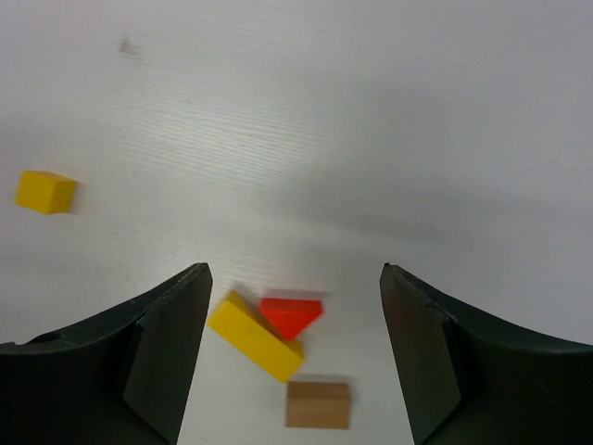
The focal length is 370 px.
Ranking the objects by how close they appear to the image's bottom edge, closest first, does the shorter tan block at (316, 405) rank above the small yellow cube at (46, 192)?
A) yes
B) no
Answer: A
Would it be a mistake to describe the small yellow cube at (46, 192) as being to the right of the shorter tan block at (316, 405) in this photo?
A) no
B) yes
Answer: B
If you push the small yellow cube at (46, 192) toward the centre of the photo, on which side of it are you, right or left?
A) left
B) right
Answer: A
